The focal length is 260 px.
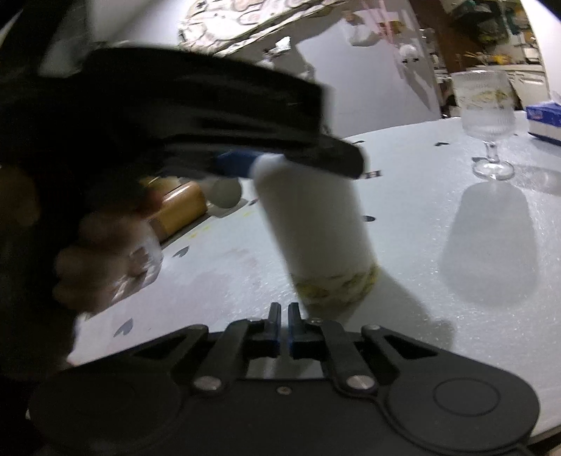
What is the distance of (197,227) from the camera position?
42.5 cm

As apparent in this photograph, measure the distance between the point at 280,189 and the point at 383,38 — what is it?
123.4 cm

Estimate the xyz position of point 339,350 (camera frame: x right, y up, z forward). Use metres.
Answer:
(0.016, -0.032, 0.072)

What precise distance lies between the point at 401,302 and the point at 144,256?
31.3 cm

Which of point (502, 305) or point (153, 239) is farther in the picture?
point (153, 239)

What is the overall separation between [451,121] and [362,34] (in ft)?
2.503

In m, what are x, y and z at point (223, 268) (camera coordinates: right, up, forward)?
(-0.066, -0.026, 0.270)

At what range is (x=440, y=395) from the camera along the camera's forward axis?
0.149ft

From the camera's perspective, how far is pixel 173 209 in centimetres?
41.8

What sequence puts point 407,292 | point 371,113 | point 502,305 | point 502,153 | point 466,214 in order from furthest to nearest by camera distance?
point 371,113, point 502,153, point 466,214, point 407,292, point 502,305

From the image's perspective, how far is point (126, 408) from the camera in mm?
41

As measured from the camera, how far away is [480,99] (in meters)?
0.177

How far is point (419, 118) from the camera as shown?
102.1 centimetres

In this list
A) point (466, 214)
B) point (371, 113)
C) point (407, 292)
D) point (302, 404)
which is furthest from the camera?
point (371, 113)

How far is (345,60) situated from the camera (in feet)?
3.176

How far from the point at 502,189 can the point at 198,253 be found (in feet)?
1.209

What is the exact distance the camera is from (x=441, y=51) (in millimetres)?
2061

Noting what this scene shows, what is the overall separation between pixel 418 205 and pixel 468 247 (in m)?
0.085

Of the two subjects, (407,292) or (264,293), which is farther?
(264,293)

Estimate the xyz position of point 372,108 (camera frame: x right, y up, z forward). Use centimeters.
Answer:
(40.7, 63.5, 107.0)

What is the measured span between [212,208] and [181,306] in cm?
29.5

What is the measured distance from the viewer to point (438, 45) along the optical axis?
80.00 inches

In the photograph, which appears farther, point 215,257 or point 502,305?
point 215,257
